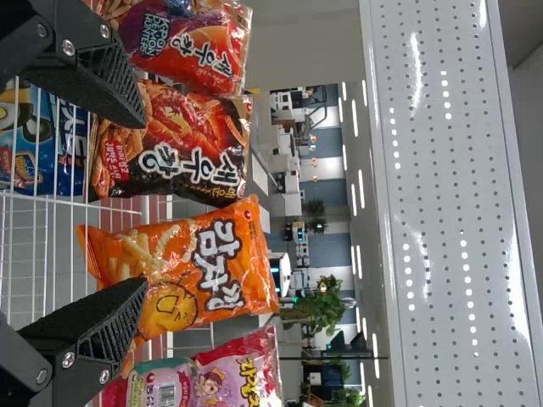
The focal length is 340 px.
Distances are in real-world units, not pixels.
A straight line from pixel (x=221, y=357) to pixel (x=172, y=275) would be 130 mm long.
A straight line from pixel (x=512, y=377) to pixel (x=148, y=175) would be 522 mm long.
A straight line from pixel (x=115, y=159) to pixel (x=136, y=183) would be 36 mm long.
In camera coordinates, pixel (x=172, y=275) has a depth of 390 mm.
Along the camera's viewing axis, pixel (x=221, y=357) is 428 mm out.
